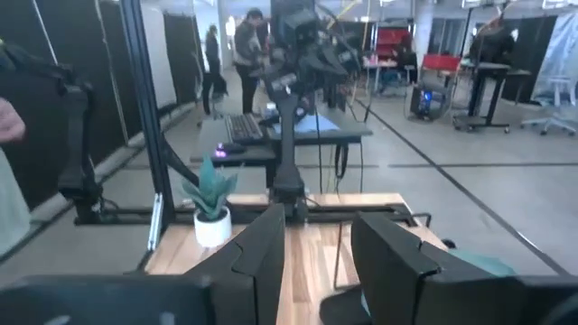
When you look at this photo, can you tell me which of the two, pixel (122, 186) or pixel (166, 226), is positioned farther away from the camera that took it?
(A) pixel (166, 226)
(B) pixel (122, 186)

(B) pixel (122, 186)

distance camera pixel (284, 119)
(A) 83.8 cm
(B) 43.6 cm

(A) 83.8 cm

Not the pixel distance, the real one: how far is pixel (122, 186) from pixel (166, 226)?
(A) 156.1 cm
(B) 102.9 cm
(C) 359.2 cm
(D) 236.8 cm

(D) 236.8 cm

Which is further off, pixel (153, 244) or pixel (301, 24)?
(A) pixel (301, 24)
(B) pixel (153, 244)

(B) pixel (153, 244)

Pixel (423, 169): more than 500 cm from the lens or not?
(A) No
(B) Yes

(A) No

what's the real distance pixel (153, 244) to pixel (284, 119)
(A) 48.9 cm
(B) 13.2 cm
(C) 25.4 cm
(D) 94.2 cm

(A) 48.9 cm

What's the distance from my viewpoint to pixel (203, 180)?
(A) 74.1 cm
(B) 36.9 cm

(A) 74.1 cm

